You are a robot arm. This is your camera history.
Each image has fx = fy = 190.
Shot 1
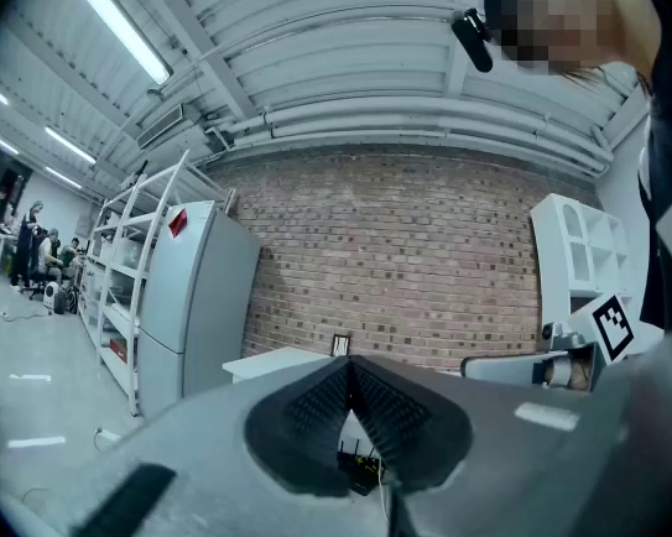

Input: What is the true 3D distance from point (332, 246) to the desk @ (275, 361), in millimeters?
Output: Roughly 847 millimeters in a straight line.
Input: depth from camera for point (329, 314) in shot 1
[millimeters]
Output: Roughly 1251 millimeters.
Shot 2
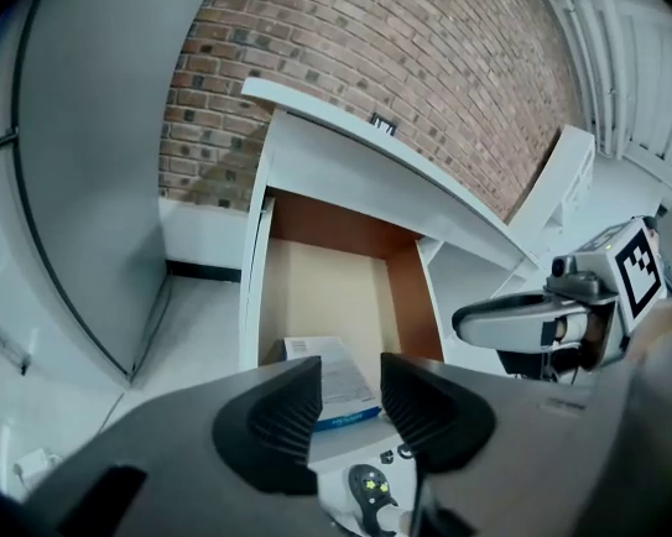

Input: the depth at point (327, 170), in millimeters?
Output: Estimated at 195 millimeters.
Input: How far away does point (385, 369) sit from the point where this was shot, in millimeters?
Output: Roughly 97 millimeters from the viewpoint.
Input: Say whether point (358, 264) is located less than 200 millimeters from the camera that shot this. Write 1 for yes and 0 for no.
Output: 0
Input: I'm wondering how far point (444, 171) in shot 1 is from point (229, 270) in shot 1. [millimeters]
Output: Around 1783 millimeters.
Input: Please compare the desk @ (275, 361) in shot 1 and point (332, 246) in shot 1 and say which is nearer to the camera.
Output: The desk @ (275, 361) in shot 1, it seems.
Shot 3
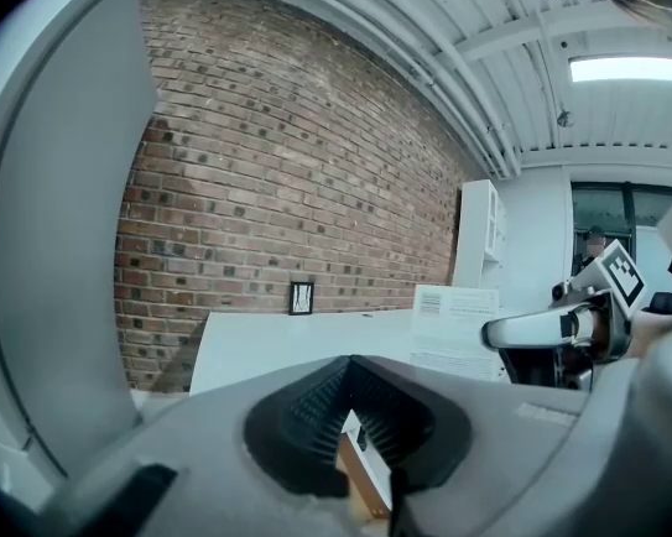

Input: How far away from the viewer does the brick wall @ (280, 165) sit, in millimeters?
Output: Around 728 millimeters.
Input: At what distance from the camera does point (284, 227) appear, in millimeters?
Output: The depth is 780 millimeters.
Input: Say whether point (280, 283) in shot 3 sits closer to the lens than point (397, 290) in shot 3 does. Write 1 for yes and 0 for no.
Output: 1
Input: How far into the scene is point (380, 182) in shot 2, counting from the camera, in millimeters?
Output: Approximately 218 millimeters.
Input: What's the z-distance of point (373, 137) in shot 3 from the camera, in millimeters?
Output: 950 millimeters.
